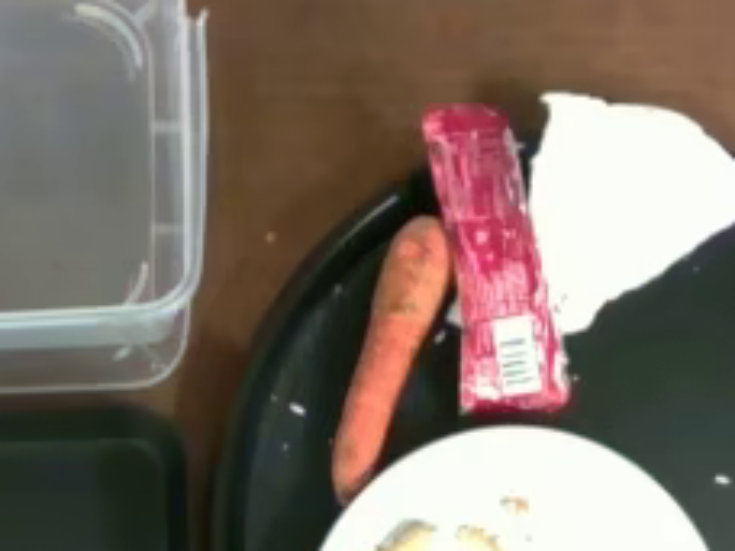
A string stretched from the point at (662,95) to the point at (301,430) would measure 25 centimeters.
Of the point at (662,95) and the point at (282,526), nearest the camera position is the point at (282,526).
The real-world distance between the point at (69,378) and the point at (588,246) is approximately 23 centimeters.
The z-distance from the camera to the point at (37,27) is 48 centimeters.
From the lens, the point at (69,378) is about 42 centimeters away.
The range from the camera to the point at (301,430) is 44 centimeters.
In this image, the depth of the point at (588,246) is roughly 47 centimeters.
